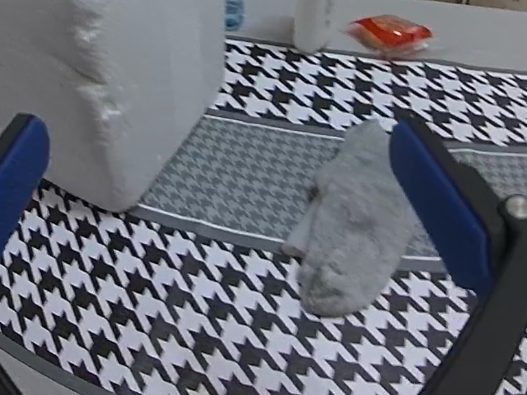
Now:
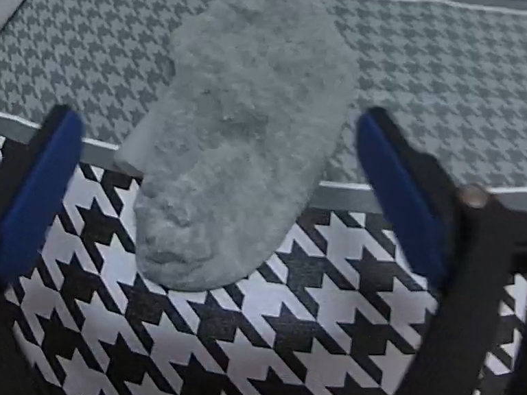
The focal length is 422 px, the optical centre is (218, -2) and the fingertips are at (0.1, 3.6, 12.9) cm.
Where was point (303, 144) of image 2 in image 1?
[398, 234]
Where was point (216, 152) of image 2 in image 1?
[346, 239]
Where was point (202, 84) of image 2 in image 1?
[339, 201]
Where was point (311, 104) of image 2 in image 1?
[401, 213]
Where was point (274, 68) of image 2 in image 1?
[380, 192]
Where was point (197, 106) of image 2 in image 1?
[337, 214]
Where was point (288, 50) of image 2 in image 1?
[387, 182]
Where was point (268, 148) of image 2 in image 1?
[376, 237]
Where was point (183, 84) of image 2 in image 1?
[328, 201]
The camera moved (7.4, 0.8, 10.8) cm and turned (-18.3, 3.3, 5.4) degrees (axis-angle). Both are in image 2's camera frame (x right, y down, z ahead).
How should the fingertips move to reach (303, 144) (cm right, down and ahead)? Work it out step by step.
In image 1: (398, 234)
Lens distortion: too large to triangulate
Depth ≈ 14.1 cm
Right of the camera ≈ 3.0 cm
Down from the camera ≈ 5.2 cm
Offset = (right, down, depth) - fingertips = (3.0, 5.2, 14.1) - (0.1, 3.6, 12.9) = (2.9, 1.6, 1.2) cm
Between the fingers? maybe
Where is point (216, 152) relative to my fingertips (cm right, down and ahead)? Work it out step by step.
In image 1: (346, 239)
Lens distortion: too large to triangulate
Depth ≈ 14.4 cm
Right of the camera ≈ -0.1 cm
Down from the camera ≈ 5.5 cm
Offset = (right, down, depth) - fingertips = (-0.1, 5.5, 14.4) - (0.1, 3.6, 12.9) = (-0.2, 1.9, 1.5) cm
Between the fingers? no
